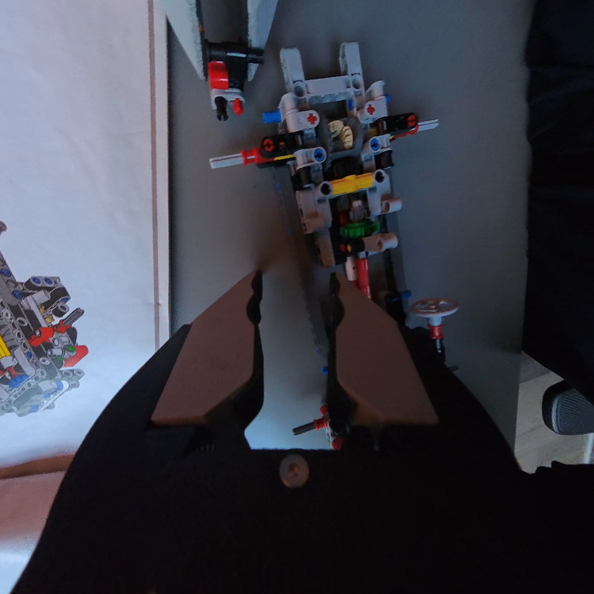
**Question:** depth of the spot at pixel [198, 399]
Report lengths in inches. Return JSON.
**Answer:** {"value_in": 2.6}

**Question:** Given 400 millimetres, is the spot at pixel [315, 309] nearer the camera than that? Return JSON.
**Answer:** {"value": true}

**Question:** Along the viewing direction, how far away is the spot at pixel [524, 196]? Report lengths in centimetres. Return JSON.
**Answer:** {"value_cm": 19.9}

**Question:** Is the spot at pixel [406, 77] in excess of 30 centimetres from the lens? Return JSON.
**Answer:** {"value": false}

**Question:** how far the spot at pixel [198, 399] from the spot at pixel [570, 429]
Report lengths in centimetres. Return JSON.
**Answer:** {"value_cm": 47.7}

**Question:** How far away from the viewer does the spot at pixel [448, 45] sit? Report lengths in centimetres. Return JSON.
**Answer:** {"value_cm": 15.8}

